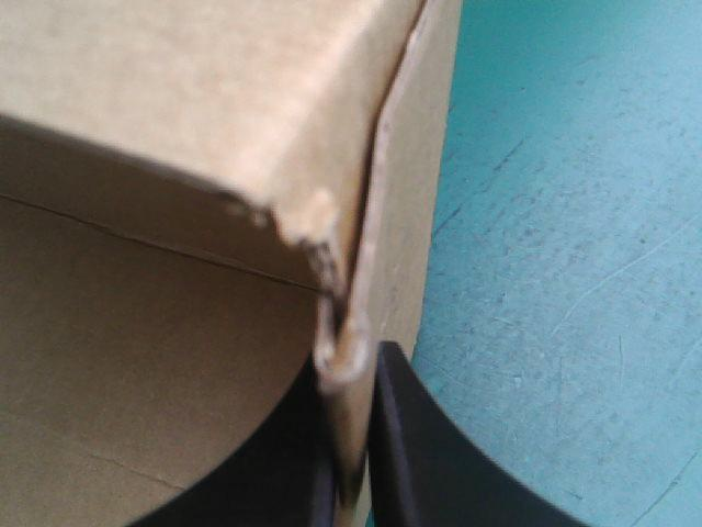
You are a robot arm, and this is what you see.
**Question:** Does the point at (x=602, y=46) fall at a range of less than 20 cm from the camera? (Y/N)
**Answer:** N

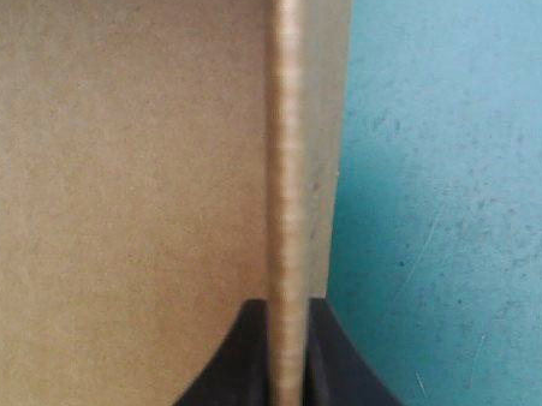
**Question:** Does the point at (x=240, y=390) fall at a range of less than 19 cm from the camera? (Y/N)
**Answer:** Y

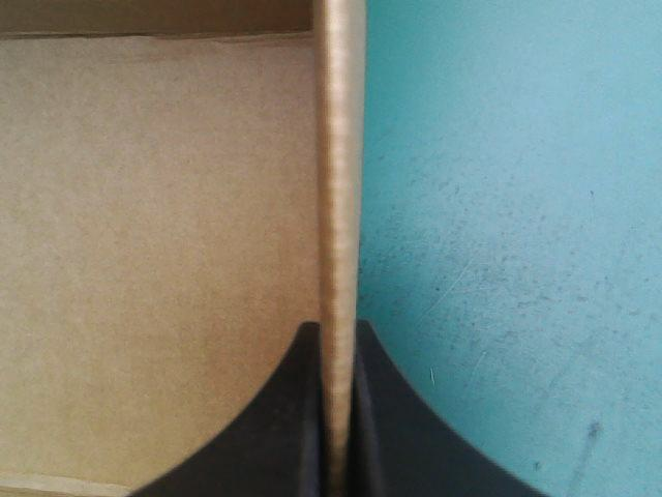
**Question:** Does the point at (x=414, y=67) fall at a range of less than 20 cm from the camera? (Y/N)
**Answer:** N

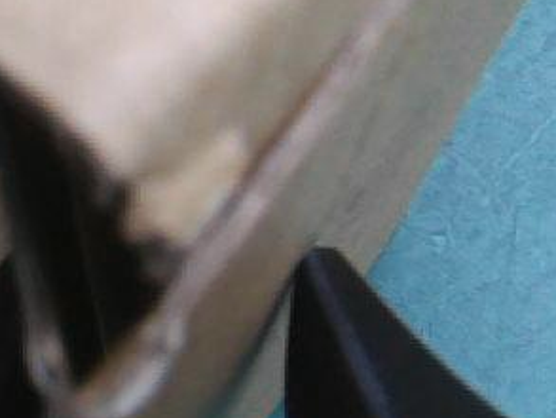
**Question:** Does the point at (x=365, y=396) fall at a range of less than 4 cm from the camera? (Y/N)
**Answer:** N

